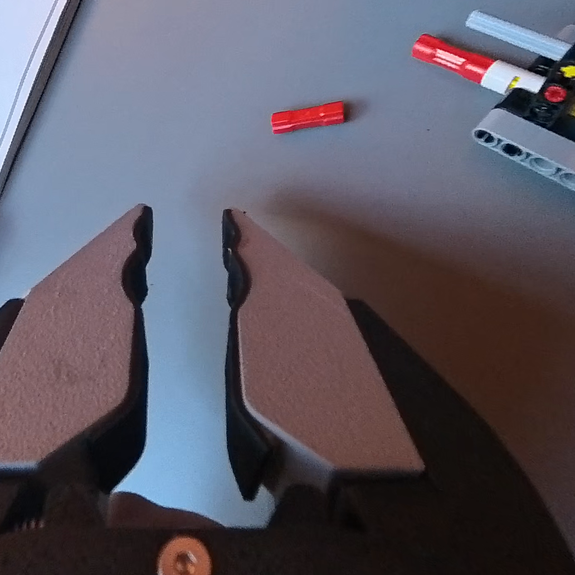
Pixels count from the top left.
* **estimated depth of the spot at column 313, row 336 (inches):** 3.5
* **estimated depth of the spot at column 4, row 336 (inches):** 3.0
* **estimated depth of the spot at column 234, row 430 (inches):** 3.0
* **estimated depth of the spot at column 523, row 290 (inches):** 5.6
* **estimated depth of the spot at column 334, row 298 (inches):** 3.9
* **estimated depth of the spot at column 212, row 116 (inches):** 6.7
